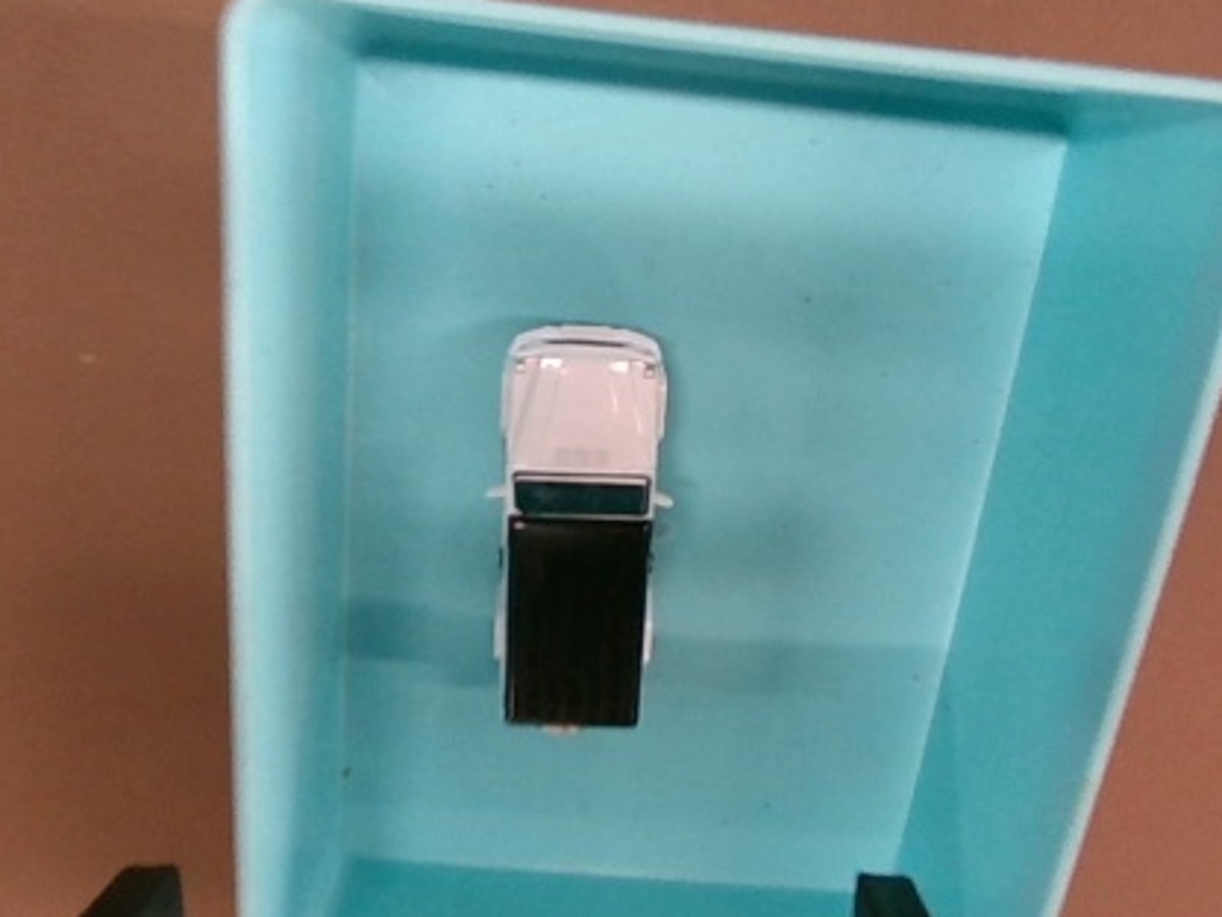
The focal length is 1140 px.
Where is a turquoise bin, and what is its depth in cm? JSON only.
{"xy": [938, 286], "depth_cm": 36.6}
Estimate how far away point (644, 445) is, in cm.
34.7
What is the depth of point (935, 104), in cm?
34.0
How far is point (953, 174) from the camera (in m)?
0.353
